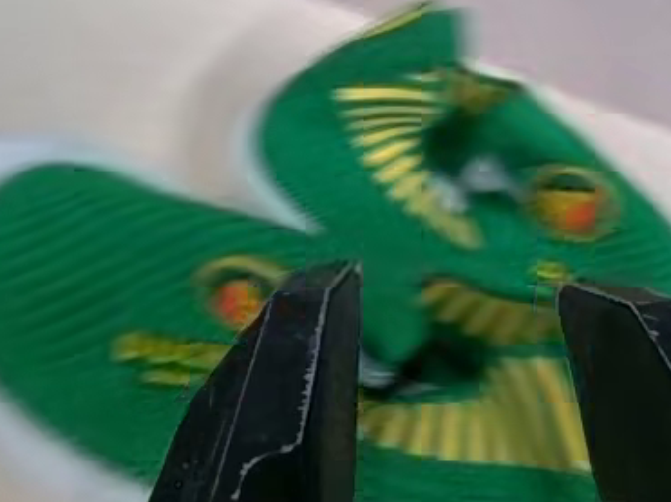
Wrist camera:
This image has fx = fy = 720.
1. Could you estimate how far the spot at pixel (664, 251) is from the camera? Roughly is fine.
about 19 cm
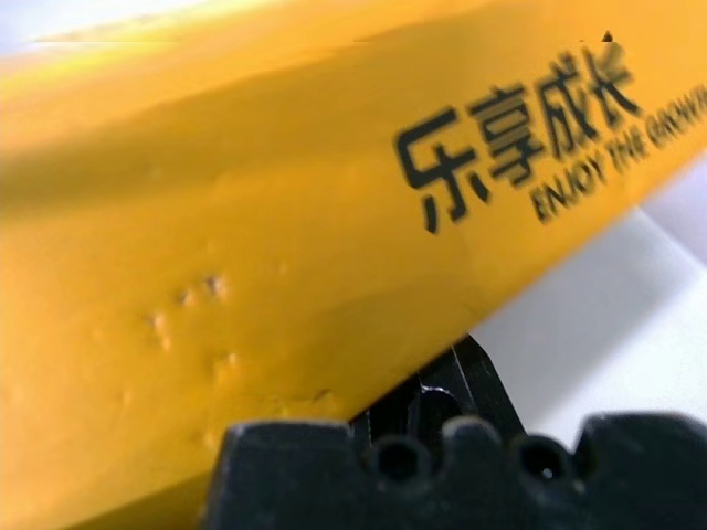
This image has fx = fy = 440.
2. Could you estimate how far the spot at pixel (91, 398) is from the camera? Roughly is fine.
about 9 cm
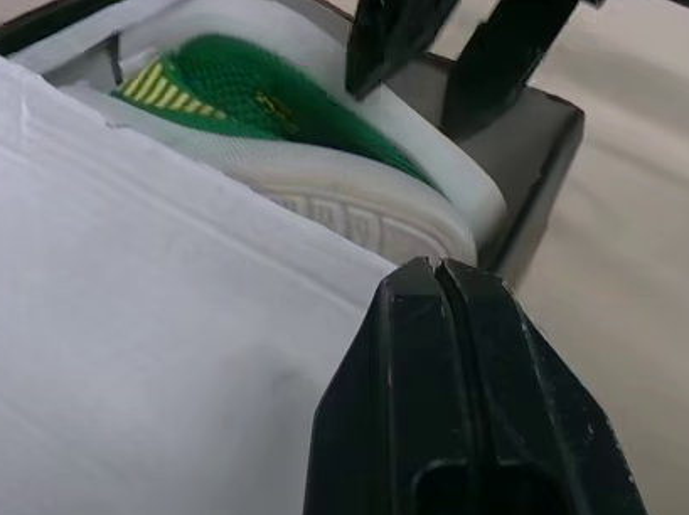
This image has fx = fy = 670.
3. Could you estimate how far the spot at pixel (373, 231) is from the camera? Roughly is fine.
about 19 cm
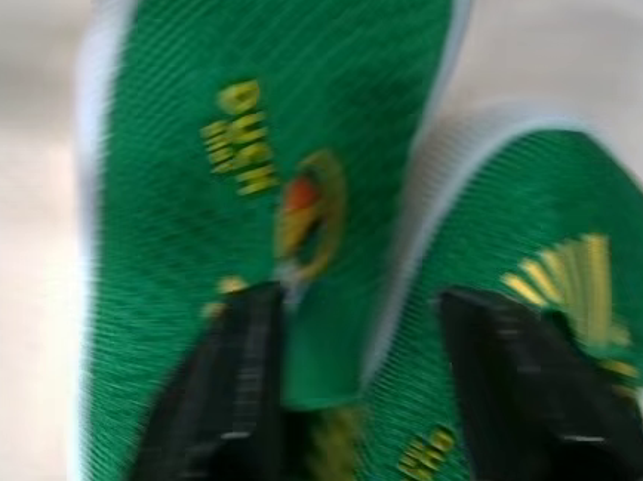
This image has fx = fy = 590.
4. Could you estimate how far the spot at pixel (169, 320) is from the camera? Roughly is fine.
about 12 cm
